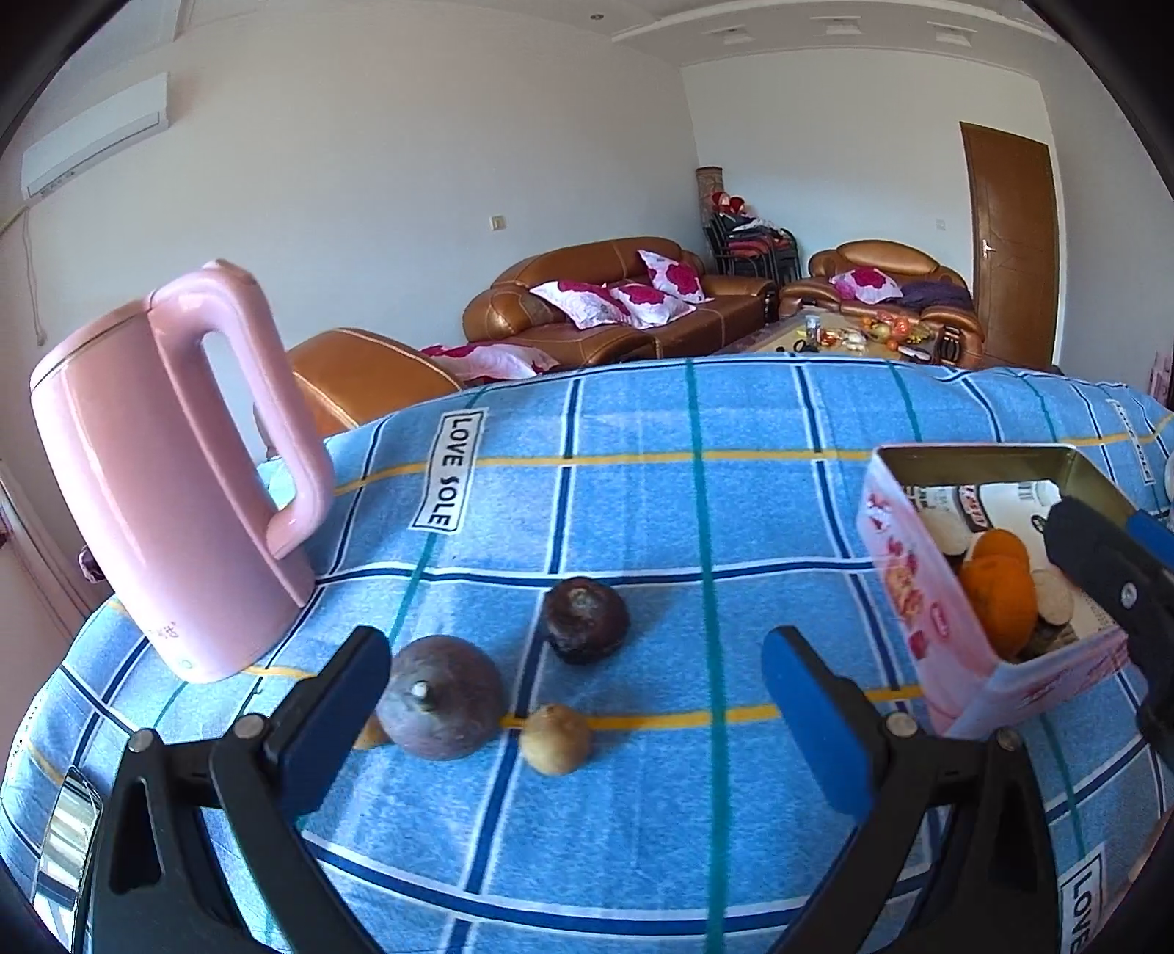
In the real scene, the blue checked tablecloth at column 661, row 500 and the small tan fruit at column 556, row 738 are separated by 15 cm, point to point.
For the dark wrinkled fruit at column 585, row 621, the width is 4 cm.
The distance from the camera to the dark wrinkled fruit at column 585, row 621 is 18 cm.
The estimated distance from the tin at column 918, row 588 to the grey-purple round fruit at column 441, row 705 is 19 cm.
